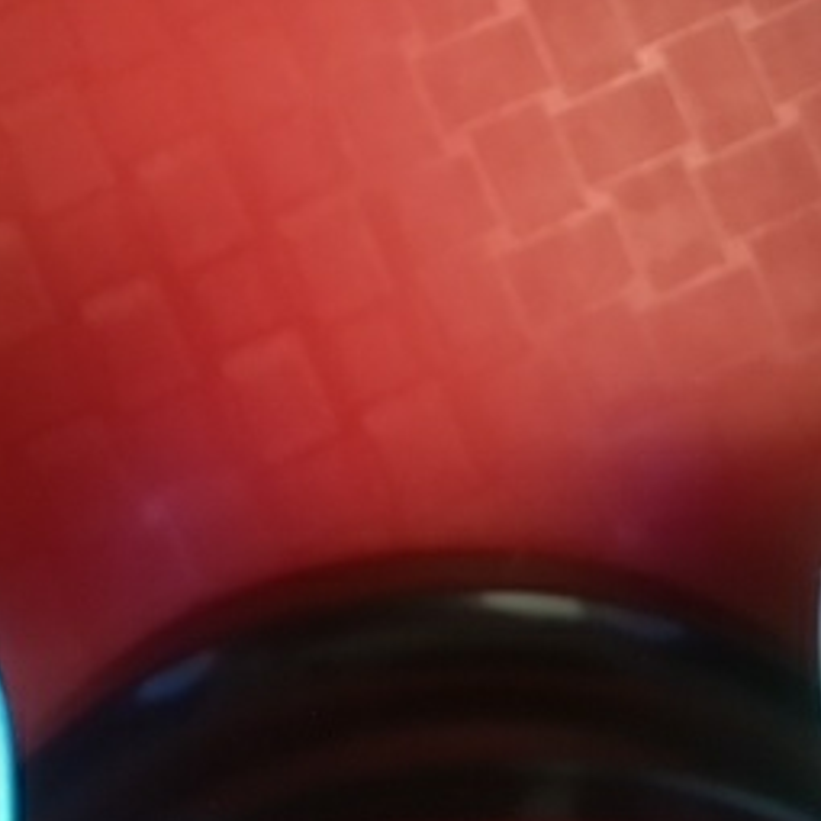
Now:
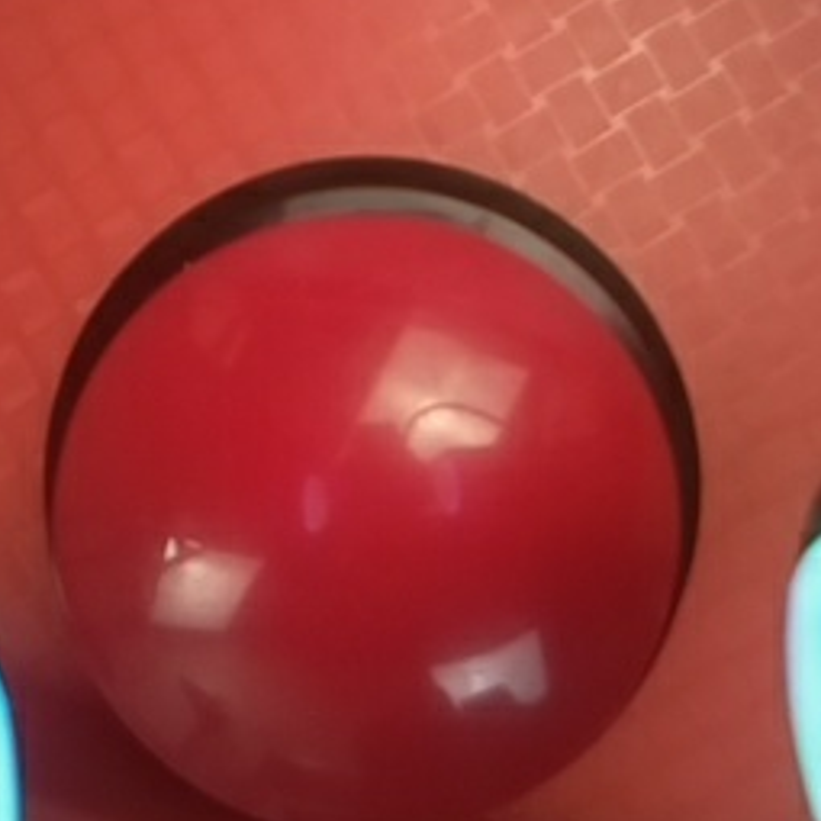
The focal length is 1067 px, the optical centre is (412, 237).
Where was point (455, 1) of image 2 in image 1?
[736, 104]
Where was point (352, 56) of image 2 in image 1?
[533, 188]
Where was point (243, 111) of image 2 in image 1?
[315, 270]
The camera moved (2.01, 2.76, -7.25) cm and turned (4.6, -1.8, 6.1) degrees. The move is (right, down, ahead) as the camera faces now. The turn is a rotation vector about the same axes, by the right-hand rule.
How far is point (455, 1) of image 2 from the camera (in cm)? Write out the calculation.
In image 1: (736, 104)
Lens distortion: small
With the camera's turn undone = (736, 104) rotated by (-4.6, 1.8, -6.1) degrees = (759, 154)
Shift in x = 759 - 455 = 304 px
Pixels from centre = 759 - 412 = 347 px
Depth = (focal length * move right - pixels from centre * move ahead) / shift = (1067 * 2.01 - 347 * (-7.25)) / 304 = (2144.67 - (-2515.75)) / 304 = 4660.42 / 304 = 15.3 cm
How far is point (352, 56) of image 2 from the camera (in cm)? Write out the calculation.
In image 1: (533, 188)
Lens distortion: small
With the camera's turn undone = (533, 188) rotated by (-4.6, 1.8, -6.1) degrees = (566, 259)
Shift in x = 566 - 352 = 214 px
Pixels from centre = 566 - 412 = 154 px
Depth = (focal length * move right - pixels from centre * move ahead) / shift = (1067 * 2.01 - 154 * (-7.25)) / 214 = (2144.67 - (-1116.5)) / 214 = 3261.17 / 214 = 15.2 cm
